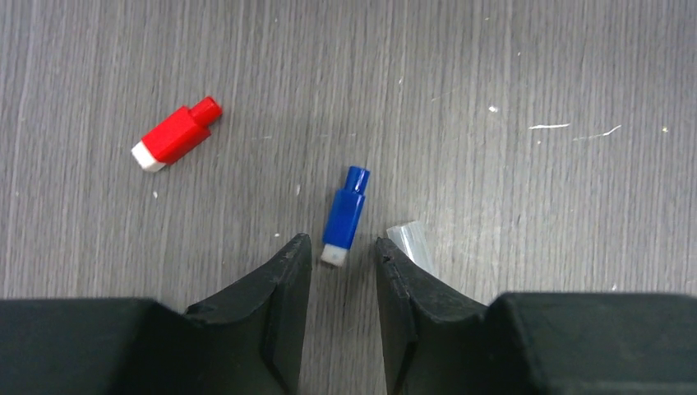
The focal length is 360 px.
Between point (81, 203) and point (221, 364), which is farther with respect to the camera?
point (81, 203)

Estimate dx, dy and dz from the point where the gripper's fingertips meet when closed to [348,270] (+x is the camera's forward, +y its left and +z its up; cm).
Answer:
(0.4, -0.2, -1.3)

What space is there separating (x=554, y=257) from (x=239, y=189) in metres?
0.139

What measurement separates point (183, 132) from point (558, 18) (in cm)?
16.6

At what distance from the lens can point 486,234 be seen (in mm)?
152

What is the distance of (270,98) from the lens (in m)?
0.156

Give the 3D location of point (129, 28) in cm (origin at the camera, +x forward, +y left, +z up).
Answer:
(15.9, 9.9, 7.7)

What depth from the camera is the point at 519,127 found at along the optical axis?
0.498ft

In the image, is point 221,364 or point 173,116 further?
point 173,116

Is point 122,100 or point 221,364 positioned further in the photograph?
point 122,100

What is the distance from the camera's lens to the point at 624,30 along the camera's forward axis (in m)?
0.151

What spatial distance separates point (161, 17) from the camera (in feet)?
0.520

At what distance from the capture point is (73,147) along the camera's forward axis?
0.159 metres

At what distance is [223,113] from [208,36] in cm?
3.6

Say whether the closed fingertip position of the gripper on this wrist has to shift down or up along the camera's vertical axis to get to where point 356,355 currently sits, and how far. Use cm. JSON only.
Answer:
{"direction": "down", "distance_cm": 4.9}

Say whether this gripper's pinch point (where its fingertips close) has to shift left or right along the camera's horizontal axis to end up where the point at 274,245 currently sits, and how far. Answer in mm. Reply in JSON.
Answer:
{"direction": "left", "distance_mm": 30}

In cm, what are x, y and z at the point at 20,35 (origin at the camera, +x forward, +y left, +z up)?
(16.1, 14.9, 7.5)

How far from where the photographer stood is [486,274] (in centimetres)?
15.1

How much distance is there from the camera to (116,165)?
0.158 meters

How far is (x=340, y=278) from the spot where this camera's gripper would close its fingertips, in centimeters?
1.7

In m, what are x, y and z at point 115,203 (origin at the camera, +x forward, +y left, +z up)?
(0.158, 0.104, -0.002)

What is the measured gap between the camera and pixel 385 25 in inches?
6.08

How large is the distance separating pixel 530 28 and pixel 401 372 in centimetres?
15.1

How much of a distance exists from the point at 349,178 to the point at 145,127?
95 millimetres
